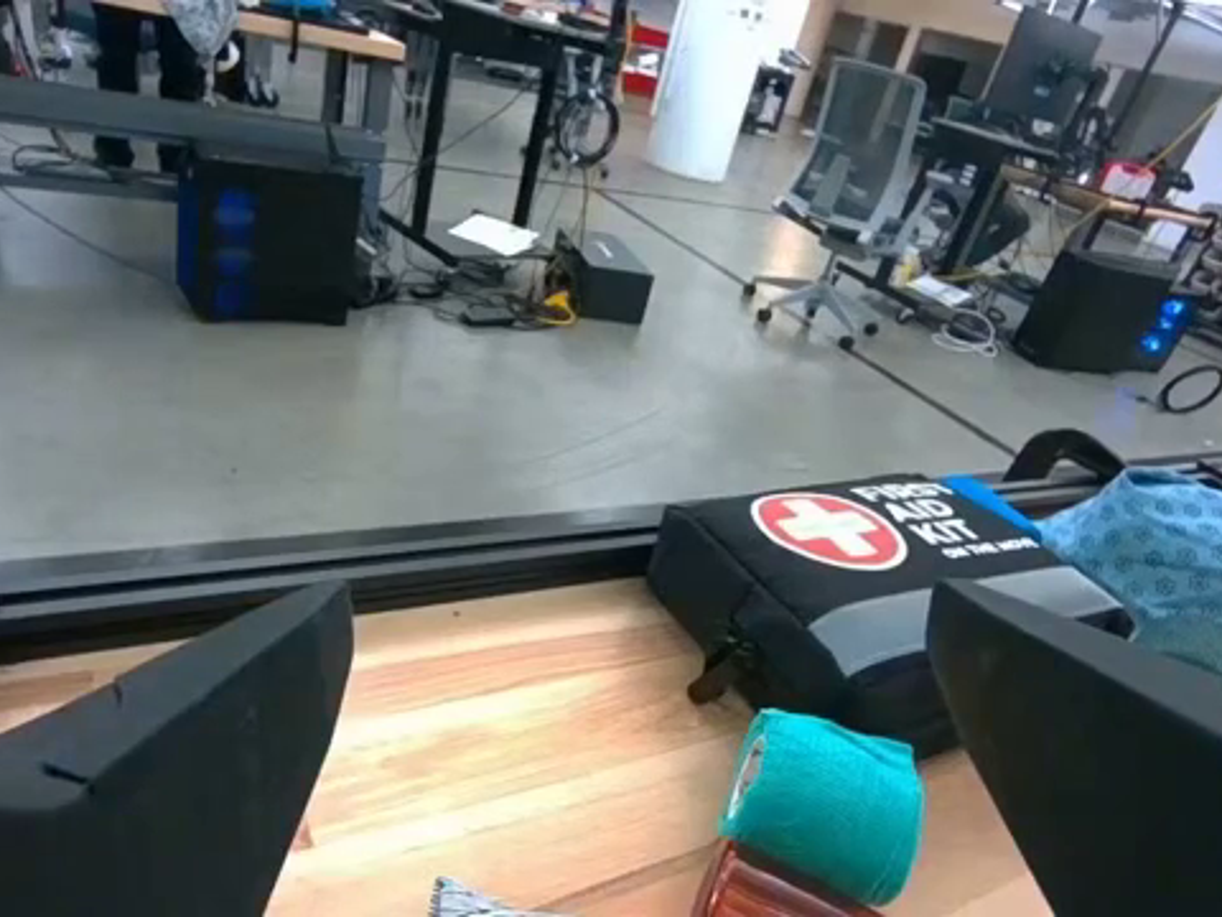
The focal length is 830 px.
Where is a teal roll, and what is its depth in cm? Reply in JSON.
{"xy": [823, 811], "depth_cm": 25.1}
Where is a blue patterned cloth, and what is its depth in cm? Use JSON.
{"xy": [1167, 538], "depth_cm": 44.1}
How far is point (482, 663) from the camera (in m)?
0.33
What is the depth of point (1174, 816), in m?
0.07
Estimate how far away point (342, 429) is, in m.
2.17
